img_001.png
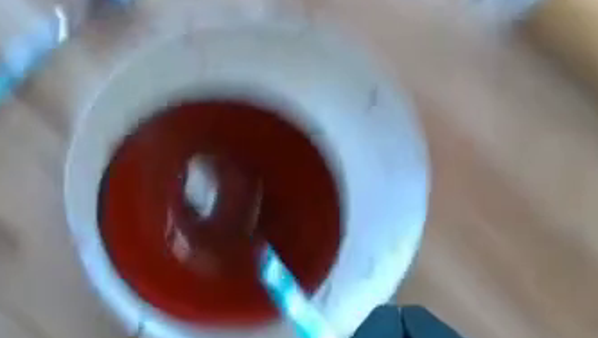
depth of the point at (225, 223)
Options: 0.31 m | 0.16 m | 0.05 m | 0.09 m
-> 0.31 m
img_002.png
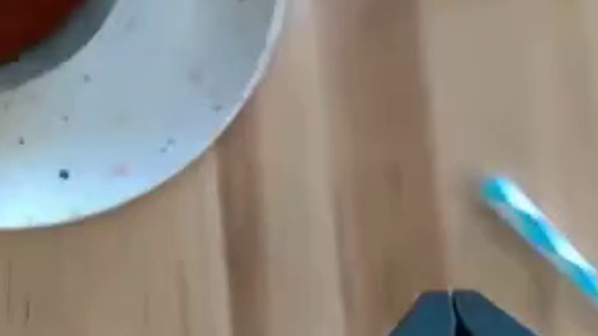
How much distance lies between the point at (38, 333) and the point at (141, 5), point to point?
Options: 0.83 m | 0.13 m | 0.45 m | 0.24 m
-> 0.13 m
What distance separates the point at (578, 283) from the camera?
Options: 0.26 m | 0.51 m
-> 0.26 m
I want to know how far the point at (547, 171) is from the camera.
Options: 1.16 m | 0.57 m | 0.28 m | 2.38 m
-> 0.28 m
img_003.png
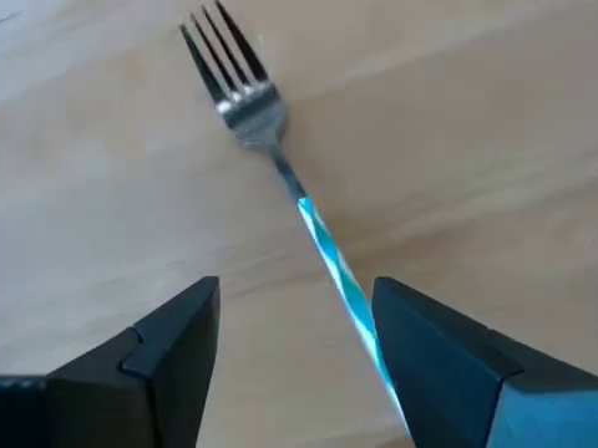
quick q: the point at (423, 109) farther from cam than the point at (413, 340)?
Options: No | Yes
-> Yes
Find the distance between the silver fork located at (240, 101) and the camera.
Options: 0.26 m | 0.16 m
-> 0.16 m
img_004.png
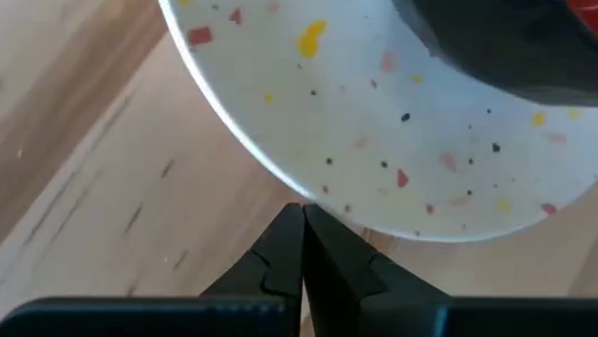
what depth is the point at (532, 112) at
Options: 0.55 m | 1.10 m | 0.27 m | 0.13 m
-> 0.13 m
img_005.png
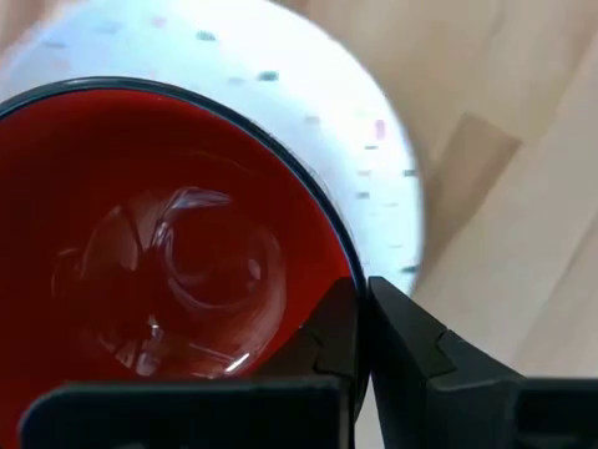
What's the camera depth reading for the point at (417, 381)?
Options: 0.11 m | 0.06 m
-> 0.06 m
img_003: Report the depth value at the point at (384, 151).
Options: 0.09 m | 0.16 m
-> 0.16 m
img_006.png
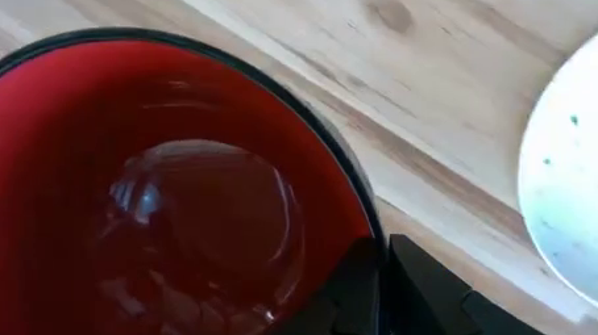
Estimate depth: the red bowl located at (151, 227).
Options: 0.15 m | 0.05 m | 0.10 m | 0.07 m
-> 0.15 m
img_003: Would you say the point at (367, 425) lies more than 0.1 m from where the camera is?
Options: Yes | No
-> Yes
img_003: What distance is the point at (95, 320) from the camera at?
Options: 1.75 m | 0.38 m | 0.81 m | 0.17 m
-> 0.17 m
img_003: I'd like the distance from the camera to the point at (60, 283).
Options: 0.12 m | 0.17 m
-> 0.17 m
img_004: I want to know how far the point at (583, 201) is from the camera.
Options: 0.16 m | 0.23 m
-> 0.16 m
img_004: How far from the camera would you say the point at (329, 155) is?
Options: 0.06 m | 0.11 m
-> 0.11 m
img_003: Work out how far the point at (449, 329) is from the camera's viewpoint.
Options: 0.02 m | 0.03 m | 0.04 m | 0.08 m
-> 0.08 m
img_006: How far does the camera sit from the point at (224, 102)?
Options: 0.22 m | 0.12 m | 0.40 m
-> 0.12 m
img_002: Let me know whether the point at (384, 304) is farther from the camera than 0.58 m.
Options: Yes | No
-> No
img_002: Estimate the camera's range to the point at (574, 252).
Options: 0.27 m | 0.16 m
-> 0.27 m
